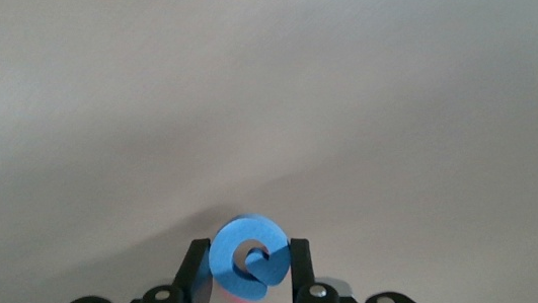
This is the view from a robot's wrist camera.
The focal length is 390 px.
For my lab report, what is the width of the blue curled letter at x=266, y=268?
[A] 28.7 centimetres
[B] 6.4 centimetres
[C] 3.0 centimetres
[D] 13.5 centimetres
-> [C]
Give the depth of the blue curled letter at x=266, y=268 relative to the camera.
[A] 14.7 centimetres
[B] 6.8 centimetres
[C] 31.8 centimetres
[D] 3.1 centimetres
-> [A]
